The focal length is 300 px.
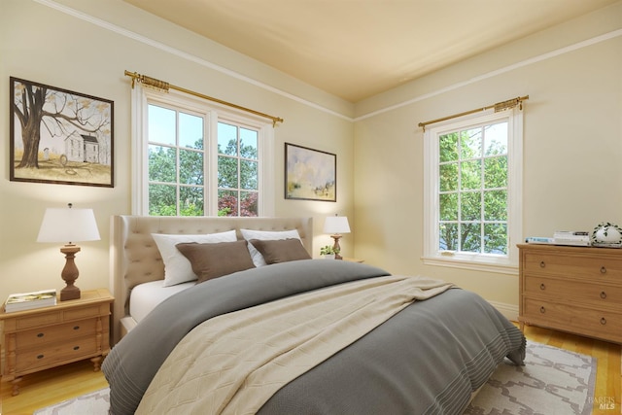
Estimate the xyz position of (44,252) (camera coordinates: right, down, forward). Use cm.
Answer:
(-194, 33, 219)

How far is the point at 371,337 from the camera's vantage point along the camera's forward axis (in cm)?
120

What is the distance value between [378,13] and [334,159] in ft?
6.61

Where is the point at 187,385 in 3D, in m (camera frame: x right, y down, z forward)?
(-0.42, 0.61, 1.02)

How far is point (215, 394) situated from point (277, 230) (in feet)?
8.39

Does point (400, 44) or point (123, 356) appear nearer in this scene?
point (123, 356)

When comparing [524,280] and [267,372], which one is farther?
[524,280]

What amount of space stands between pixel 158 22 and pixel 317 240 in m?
2.96

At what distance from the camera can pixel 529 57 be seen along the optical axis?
3.09 meters

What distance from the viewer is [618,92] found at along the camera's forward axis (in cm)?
262

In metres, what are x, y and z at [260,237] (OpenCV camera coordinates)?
(-0.49, 0.30, 2.96)

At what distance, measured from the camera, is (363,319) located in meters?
1.34

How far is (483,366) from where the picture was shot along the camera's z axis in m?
1.52

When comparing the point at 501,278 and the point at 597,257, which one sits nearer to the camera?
the point at 597,257

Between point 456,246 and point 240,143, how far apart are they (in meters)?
2.88

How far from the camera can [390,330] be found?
127 centimetres

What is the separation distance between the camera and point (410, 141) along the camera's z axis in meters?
4.03

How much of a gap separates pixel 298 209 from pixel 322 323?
2.71 meters

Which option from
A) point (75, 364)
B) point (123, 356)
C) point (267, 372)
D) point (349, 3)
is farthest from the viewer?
point (349, 3)

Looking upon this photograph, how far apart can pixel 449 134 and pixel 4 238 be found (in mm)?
4353

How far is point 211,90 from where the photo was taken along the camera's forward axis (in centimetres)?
313

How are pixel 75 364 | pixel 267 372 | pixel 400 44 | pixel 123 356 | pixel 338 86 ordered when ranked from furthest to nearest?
pixel 338 86
pixel 400 44
pixel 75 364
pixel 123 356
pixel 267 372

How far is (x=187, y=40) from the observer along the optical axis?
297 centimetres
